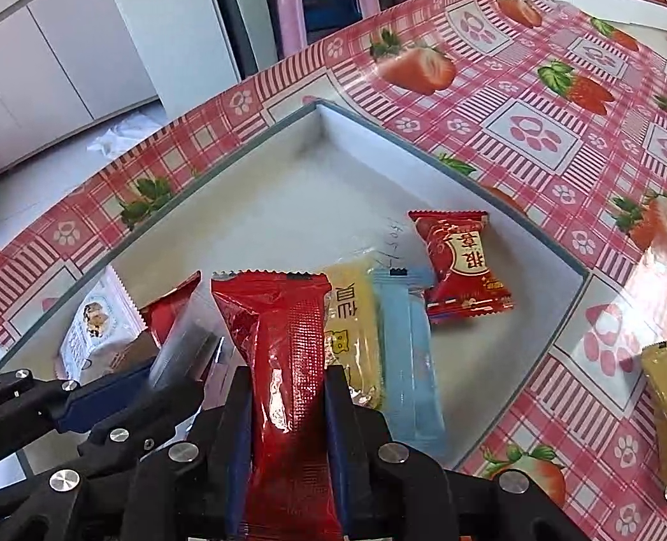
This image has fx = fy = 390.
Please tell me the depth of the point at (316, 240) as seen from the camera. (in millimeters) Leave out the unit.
236
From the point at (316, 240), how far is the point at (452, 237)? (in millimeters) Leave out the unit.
82
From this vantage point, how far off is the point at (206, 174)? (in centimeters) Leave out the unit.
22.6
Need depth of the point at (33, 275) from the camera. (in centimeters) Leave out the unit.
20.6
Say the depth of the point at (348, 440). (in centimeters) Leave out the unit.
8.3
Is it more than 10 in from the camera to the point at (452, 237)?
No
